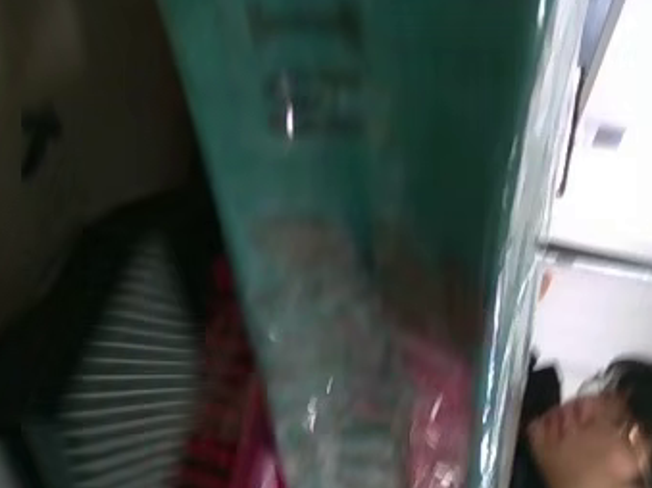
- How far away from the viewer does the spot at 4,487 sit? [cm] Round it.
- Around 6 cm
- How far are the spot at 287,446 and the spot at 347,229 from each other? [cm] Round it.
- Around 4 cm
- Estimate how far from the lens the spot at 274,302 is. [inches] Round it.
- Around 3 in
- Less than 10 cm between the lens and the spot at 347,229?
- Yes
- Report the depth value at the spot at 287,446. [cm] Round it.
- Around 10 cm
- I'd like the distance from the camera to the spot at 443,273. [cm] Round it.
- Around 7 cm
